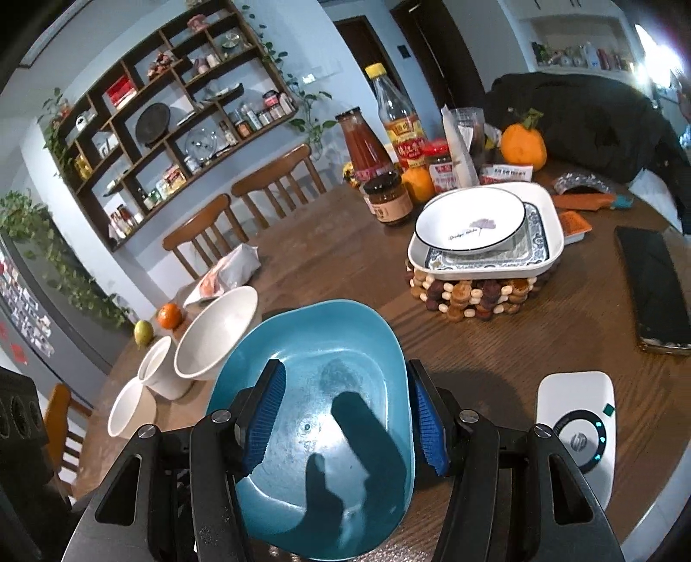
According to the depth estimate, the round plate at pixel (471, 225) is 24.2 cm from the camera.
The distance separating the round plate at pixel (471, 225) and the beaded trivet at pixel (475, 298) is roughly 8.9 cm.
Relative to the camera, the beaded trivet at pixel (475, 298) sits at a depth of 19.8 cm.
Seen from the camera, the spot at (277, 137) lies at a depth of 121.4 cm.
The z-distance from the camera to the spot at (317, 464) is 11.4 cm.
